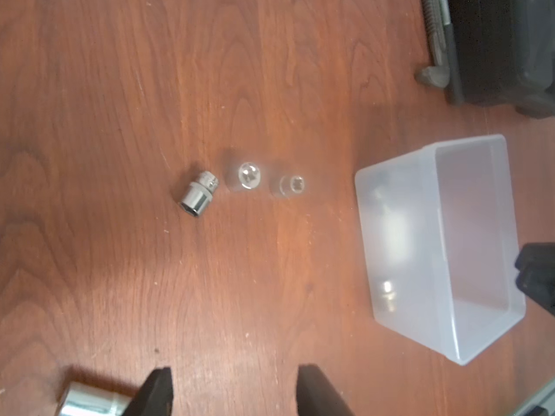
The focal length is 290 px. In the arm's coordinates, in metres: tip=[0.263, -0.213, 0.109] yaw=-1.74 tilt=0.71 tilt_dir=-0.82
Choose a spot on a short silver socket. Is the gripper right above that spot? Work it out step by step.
Short silver socket: at (245, 175)
Spot straight below the gripper: (164, 307)
Offset right in the picture ≈ 0.048 m
Offset up in the picture ≈ 0.079 m
Picture right, in the arm's axes = (cos(yaw), sin(yaw)) = (cos(-1.74), sin(-1.74)) = (-0.168, -0.986)
Picture up, in the arm's axes = (-sin(yaw), cos(yaw)) = (0.986, -0.168)
Move = offset right × picture right + offset up × picture up = 0.048 × (-0.168, -0.986) + 0.079 × (0.986, -0.168) = (0.070, -0.061) m
Target = tip + move = (0.263, -0.213) + (0.070, -0.061) = (0.333, -0.274) m
Distance to move = √(0.070² + (-0.061)²) = 0.093 m
Lined up (within 0.02 m)? 0.093 ≥ 0.02, so no
